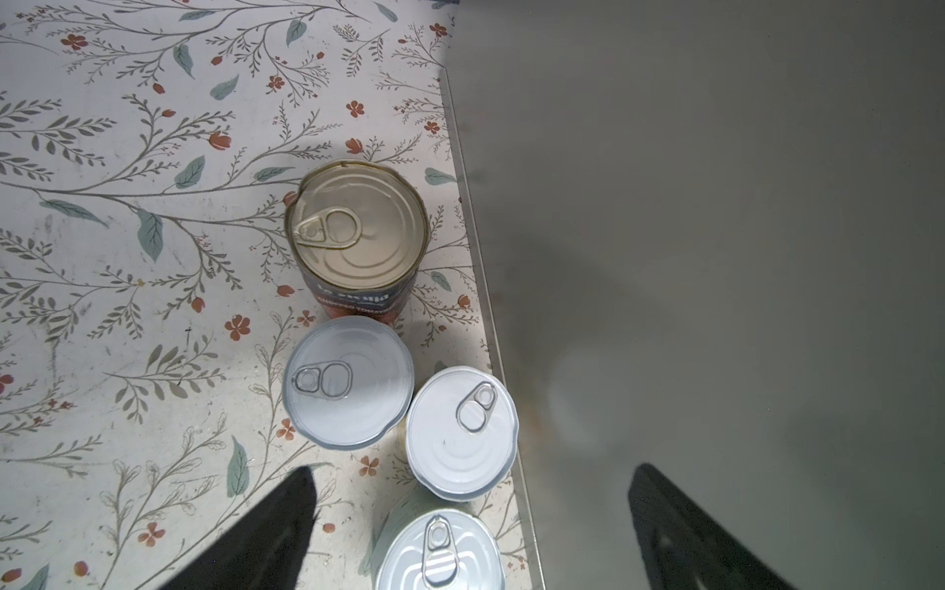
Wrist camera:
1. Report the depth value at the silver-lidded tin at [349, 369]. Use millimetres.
200
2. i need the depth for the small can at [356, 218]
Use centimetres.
18.0
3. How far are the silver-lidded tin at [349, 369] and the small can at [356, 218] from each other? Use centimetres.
8.5
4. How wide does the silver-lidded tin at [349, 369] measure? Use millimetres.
75
